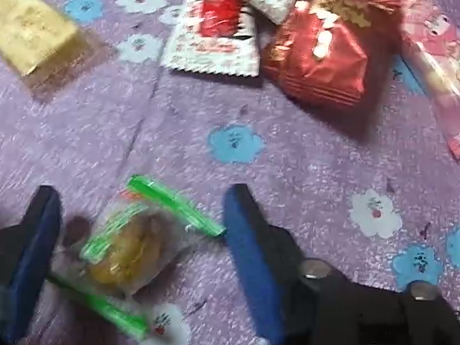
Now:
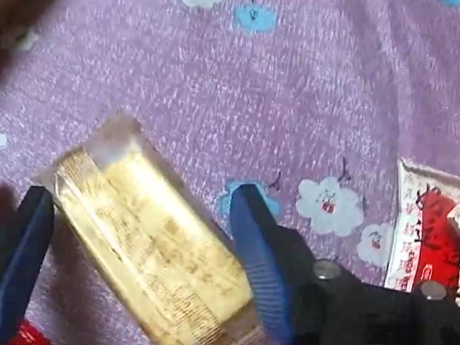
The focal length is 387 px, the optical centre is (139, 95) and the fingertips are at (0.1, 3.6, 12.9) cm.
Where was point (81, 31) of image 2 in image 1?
out of view
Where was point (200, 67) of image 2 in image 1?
out of view
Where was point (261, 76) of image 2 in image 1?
out of view
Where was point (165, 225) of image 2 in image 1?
[26, 10]
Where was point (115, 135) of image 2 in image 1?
out of view
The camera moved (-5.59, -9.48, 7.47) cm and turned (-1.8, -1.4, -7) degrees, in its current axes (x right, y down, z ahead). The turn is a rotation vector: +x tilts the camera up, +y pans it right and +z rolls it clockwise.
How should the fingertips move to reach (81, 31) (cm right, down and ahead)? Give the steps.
In image 1: out of view, so can't triangulate
Depth: about 18.0 cm
Right of the camera = (x - centre x) * depth / focal length = (81 - 139) * 18.0 / 387 = -2.7 cm
Down from the camera = (y - centre y) * depth / focal length = (31 - 95) * 18.0 / 387 = -3.0 cm
Offset = (right, down, depth) - fingertips = (-2.7, -3.0, 18.0) - (0.1, 3.6, 12.9) = (-2.8, -6.6, 5.1) cm
Would closing now pinch that exact spot? no
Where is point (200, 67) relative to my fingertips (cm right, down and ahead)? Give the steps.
In image 1: out of view, so can't triangulate
Depth: about 16.1 cm
Right of the camera = (x - centre x) * depth / focal length = (200 - 139) * 16.1 / 387 = 2.5 cm
Down from the camera = (y - centre y) * depth / focal length = (67 - 95) * 16.1 / 387 = -1.2 cm
Offset = (right, down, depth) - fingertips = (2.5, -1.2, 16.1) - (0.1, 3.6, 12.9) = (2.4, -4.8, 3.2) cm
Would closing now pinch that exact spot? no
